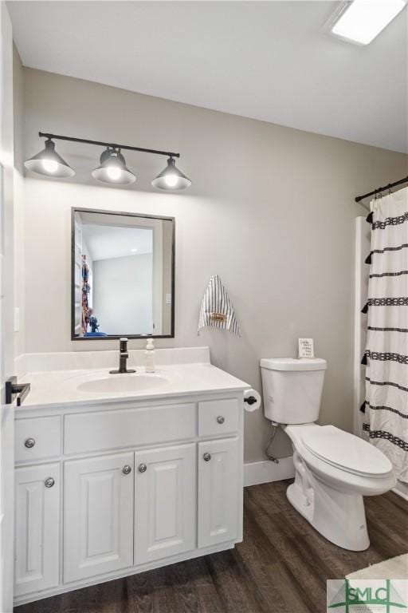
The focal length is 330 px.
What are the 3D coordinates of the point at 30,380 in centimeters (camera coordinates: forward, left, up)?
(161, 85, -36)

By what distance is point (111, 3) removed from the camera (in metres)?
1.38

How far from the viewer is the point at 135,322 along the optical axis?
6.37 feet

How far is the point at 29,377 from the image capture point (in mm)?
1651

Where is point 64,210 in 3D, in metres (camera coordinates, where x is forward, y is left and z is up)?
(1.80, 0.77, 0.53)

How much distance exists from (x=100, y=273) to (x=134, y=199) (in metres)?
0.48

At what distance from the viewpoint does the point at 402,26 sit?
4.86 feet

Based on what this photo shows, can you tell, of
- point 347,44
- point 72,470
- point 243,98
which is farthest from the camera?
point 243,98

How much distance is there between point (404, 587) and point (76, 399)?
162 cm

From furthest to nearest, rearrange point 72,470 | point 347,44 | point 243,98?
point 243,98
point 347,44
point 72,470

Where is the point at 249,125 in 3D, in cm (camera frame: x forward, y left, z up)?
(219, -31, 121)

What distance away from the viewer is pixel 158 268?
197 cm

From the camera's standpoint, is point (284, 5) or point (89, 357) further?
point (89, 357)

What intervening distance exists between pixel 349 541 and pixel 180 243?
6.02 feet

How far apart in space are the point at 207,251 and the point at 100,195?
2.33 feet

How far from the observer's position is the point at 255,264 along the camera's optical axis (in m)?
2.22

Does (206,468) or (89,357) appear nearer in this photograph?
(206,468)

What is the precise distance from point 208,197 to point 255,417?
1486 millimetres

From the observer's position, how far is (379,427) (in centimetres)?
230

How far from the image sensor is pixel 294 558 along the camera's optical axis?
159 centimetres

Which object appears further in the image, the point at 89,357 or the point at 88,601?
the point at 89,357

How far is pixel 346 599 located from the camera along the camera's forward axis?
54.3 inches

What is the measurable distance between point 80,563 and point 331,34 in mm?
2535
